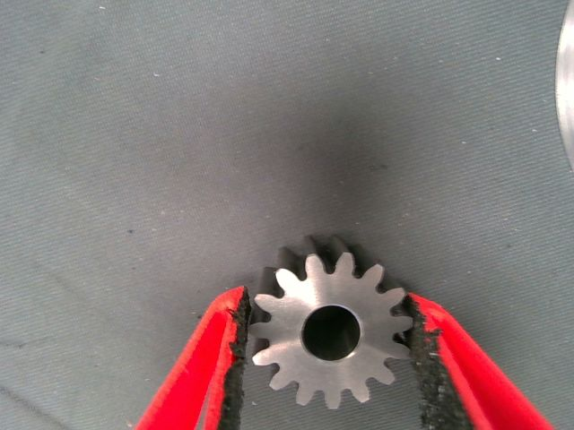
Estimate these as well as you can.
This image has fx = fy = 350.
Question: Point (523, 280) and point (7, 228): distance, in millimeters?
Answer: 165 millimeters.

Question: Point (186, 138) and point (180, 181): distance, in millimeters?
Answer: 13 millimeters.

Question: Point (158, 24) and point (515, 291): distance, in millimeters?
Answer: 138 millimeters.

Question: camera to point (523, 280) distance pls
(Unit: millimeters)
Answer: 113 millimeters.

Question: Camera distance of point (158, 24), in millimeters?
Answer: 100 millimeters.

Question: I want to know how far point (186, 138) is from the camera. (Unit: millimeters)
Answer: 104 millimeters.

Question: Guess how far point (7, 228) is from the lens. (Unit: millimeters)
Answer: 107 millimeters.

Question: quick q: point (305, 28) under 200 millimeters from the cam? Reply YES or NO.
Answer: YES.

